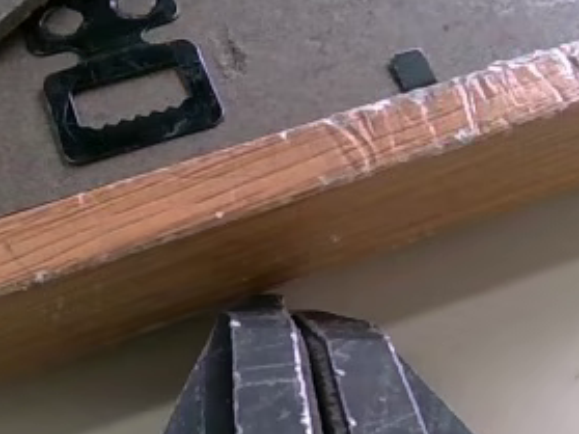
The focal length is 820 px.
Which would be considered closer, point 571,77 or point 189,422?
point 189,422

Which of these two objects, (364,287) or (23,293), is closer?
(23,293)

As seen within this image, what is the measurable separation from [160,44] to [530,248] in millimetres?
61

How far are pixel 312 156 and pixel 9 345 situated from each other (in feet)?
0.141

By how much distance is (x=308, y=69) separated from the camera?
0.111 m

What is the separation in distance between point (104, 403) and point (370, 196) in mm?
48

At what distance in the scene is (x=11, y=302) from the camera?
90mm

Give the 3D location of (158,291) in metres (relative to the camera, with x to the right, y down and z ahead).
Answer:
(-0.016, 0.009, 0.100)

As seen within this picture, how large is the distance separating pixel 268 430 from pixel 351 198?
37 mm

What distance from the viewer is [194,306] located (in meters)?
0.106

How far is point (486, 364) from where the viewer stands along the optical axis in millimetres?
114

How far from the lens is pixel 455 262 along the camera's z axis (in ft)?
0.408

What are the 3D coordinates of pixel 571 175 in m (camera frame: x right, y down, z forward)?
(0.037, -0.005, 0.113)

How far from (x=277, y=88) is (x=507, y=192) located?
0.033 meters

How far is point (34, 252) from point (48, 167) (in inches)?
0.55

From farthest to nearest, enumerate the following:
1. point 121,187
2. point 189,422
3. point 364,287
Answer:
point 364,287, point 121,187, point 189,422

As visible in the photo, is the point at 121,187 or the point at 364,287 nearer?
the point at 121,187

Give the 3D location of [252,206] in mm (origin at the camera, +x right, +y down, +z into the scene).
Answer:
(-4, -1, 94)

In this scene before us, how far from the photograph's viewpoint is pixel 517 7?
0.379 feet

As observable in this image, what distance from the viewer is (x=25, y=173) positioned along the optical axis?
0.100m

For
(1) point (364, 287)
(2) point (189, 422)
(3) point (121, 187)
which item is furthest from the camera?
(1) point (364, 287)

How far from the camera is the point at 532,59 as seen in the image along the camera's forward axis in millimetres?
106

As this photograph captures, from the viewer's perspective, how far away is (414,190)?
0.337 feet
